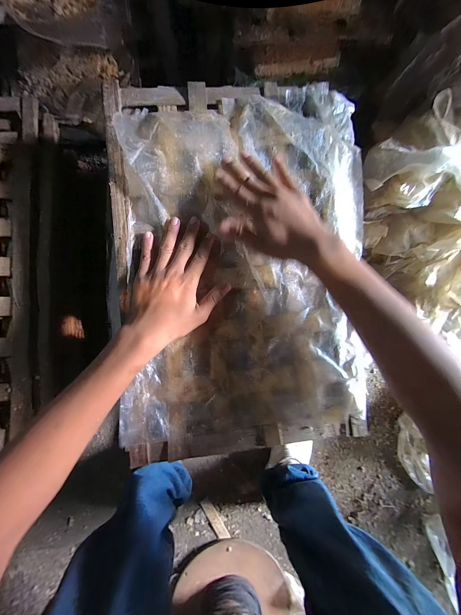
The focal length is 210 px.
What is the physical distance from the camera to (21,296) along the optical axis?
0.35 metres

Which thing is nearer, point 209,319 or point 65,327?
point 209,319

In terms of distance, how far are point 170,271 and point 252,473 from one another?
1.994 ft

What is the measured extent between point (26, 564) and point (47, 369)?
0.57 metres

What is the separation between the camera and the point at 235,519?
21.67 inches

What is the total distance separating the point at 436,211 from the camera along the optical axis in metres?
0.53

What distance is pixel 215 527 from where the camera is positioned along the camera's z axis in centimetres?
54.1

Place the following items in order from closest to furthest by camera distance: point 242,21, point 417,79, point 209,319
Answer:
1. point 209,319
2. point 242,21
3. point 417,79

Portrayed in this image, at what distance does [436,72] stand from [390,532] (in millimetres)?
1125

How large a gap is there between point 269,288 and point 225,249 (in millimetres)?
87

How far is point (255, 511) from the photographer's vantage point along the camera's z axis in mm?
555

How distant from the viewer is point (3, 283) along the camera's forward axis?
0.36m

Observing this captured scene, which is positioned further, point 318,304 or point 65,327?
point 65,327

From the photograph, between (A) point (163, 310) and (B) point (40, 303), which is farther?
(B) point (40, 303)

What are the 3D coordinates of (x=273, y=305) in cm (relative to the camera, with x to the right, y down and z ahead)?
(6.3, -0.3, 30.2)

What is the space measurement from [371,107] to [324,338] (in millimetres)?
627

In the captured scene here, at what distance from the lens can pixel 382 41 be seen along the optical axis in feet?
1.52

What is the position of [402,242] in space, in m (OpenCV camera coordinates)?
(0.480, -0.180, 0.573)

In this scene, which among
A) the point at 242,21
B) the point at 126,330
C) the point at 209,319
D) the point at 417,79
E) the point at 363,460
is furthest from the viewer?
the point at 363,460

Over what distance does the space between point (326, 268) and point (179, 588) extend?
0.82 meters

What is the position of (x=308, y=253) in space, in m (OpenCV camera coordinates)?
(0.094, -0.065, 0.248)

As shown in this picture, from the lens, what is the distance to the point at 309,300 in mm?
301

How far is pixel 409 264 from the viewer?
1.872 ft
